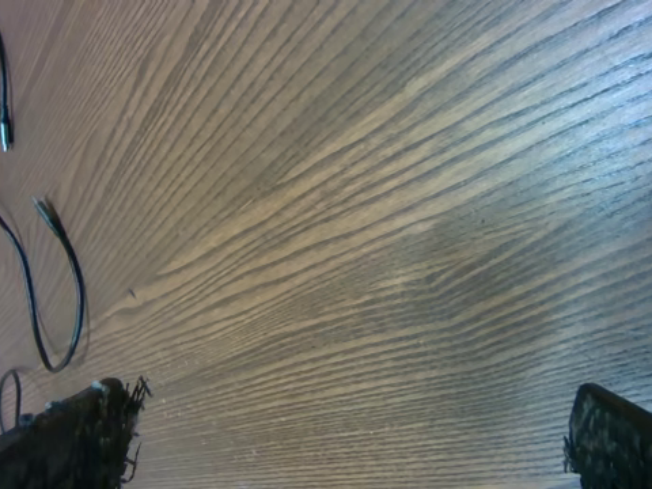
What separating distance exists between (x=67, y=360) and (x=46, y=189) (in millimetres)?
165

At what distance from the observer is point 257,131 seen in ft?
0.77

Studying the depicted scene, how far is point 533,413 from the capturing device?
0.17 m

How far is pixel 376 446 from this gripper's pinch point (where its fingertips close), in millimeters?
141

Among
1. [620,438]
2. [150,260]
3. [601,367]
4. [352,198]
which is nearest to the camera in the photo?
[620,438]

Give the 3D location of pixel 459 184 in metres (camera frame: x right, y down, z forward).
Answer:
(0.052, -0.024, 0.169)

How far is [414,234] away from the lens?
0.18m

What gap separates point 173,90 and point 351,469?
0.24 metres

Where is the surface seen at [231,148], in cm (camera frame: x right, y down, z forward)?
(-5.2, -5.3, 24.8)

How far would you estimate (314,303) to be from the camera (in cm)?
22.8

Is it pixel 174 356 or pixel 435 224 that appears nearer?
pixel 435 224

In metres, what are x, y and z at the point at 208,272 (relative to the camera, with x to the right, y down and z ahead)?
(-0.072, 0.017, 0.281)

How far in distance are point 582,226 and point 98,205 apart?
340 mm

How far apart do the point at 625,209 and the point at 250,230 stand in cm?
18.0

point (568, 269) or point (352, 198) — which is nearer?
point (568, 269)

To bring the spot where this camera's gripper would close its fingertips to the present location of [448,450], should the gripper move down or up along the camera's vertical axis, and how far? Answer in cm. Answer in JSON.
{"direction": "down", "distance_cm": 5.7}

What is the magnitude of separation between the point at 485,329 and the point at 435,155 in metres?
0.07

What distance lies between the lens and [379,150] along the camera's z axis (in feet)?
0.62

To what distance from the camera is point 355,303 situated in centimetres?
21.1

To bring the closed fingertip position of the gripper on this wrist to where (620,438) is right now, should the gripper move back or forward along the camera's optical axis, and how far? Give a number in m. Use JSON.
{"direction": "back", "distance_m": 0.020}

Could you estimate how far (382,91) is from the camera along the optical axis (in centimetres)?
18.4

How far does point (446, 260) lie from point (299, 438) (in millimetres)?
143

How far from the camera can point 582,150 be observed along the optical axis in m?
0.14

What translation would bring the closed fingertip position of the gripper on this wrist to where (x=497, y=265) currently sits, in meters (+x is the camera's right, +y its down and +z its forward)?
(0.059, -0.026, 0.070)

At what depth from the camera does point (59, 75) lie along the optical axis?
0.36m

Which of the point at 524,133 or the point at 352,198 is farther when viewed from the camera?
the point at 352,198

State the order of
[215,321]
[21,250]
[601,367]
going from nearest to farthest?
[601,367] < [215,321] < [21,250]
